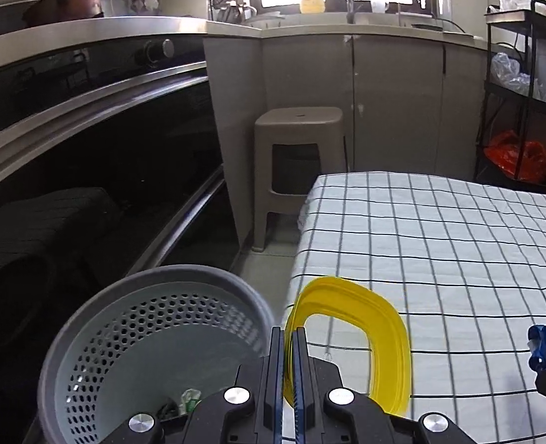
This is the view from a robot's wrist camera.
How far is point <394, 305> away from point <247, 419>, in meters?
approx. 0.262 m
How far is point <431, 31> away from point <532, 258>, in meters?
approx. 0.963 m
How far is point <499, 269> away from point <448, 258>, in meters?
approx. 0.073 m
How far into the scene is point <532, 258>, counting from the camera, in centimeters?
approx. 31.2 cm
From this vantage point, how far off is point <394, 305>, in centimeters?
approx. 29.0 cm
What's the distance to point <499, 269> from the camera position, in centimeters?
approx. 30.7 cm
